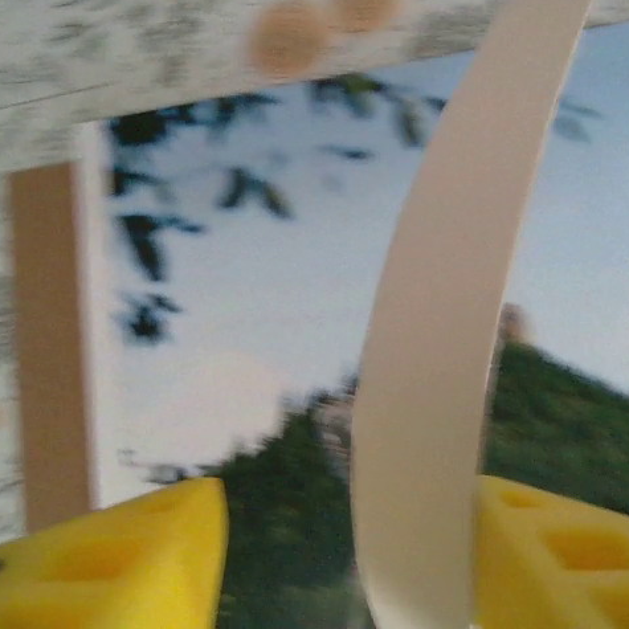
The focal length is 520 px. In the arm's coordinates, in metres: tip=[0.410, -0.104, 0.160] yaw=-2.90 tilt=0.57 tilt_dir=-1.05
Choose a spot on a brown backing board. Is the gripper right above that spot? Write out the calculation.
Brown backing board: pixel (50, 367)
Going straight down, the gripper lands at: (391, 416)
Offset right in the image ≈ -0.176 m
Offset up in the image ≈ 0.024 m
Image right, in the arm's axes = (cos(yaw), sin(yaw)) = (cos(-2.90), sin(-2.90)) = (-0.971, -0.239)
Image up, in the arm's axes = (-sin(yaw), cos(yaw)) = (0.239, -0.971)
Move = offset right × image right + offset up × image up = -0.176 × (-0.971, -0.239) + 0.024 × (0.239, -0.971) = (0.177, 0.019) m
Goal = tip + move = (0.410, -0.104) + (0.177, 0.019) = (0.587, -0.085) m
Length of the move = √(0.177² + 0.019²) = 0.178 m
Lined up (within 0.02 m)? 0.178 ≥ 0.02, so no
